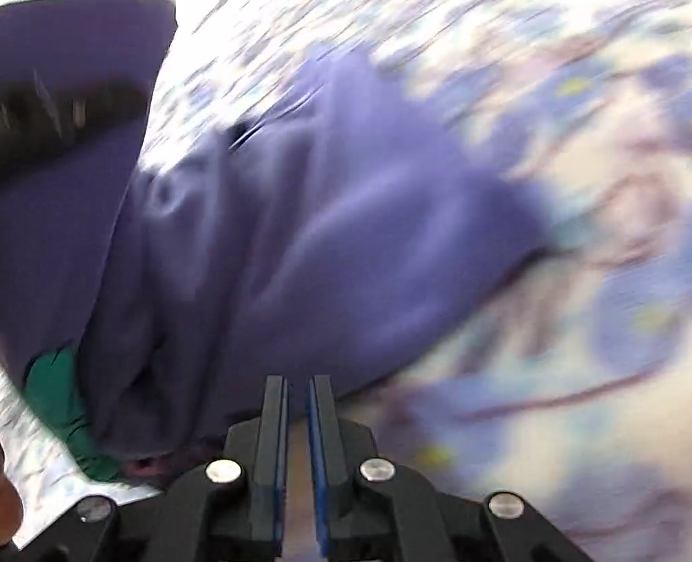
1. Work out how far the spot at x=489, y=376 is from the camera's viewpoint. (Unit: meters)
0.143 m.
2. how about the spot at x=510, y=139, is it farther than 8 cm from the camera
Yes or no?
yes
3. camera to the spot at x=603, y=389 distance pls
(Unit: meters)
Estimated at 0.114 m.
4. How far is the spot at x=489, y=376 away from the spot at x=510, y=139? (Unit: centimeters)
The distance is about 12.0 cm.
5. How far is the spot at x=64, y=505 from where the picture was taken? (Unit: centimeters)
Roughly 25.5 cm from the viewpoint.
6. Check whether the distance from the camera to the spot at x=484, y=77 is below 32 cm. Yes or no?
yes
